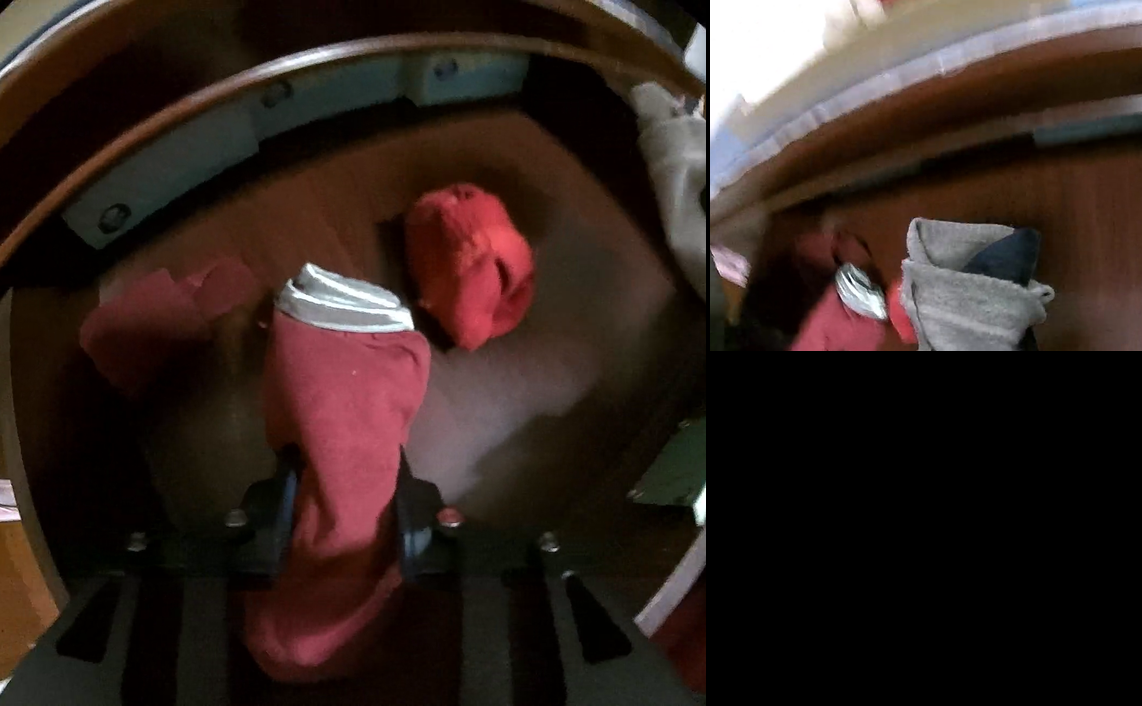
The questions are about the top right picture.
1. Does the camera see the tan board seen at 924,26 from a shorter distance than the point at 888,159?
yes
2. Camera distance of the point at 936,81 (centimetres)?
14.0 centimetres
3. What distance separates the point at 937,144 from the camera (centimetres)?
16.9 centimetres
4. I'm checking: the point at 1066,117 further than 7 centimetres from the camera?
yes
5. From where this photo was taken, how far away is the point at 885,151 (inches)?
7.1 inches
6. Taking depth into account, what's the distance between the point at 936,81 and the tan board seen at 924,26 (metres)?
0.026 metres
